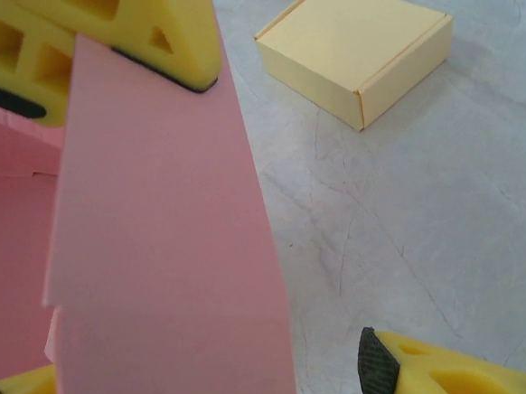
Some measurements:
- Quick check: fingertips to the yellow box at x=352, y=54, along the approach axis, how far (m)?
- 0.262 m
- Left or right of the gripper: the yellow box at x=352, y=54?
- right
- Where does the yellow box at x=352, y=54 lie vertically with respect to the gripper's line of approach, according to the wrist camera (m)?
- up by 0.065 m
